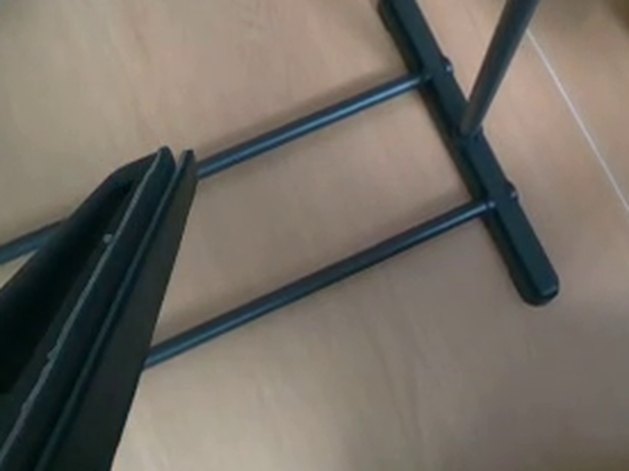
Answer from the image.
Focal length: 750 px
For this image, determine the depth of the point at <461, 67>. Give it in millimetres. 867mm
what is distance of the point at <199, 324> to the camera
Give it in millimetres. 823mm
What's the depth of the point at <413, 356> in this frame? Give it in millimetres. 801mm
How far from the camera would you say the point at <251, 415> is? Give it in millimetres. 798mm
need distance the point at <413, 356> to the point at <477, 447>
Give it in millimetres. 115mm
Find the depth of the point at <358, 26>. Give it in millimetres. 886mm
